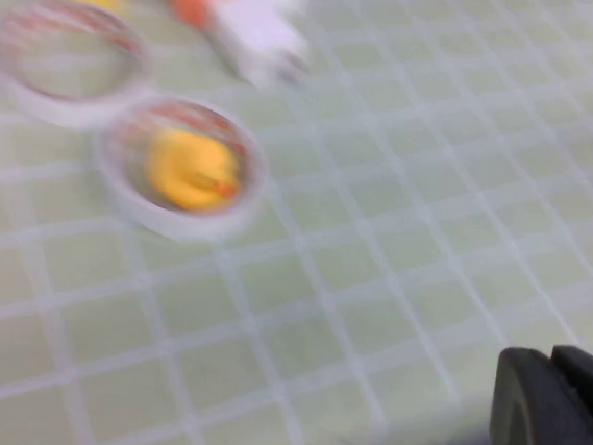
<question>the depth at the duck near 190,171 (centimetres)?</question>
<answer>about 35.0 centimetres</answer>
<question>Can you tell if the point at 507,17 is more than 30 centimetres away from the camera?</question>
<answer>yep</answer>
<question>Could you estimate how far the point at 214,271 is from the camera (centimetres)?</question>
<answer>about 35.2 centimetres</answer>
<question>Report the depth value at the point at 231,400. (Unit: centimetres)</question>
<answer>about 31.4 centimetres</answer>
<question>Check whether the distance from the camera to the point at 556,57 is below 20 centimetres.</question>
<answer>nope</answer>
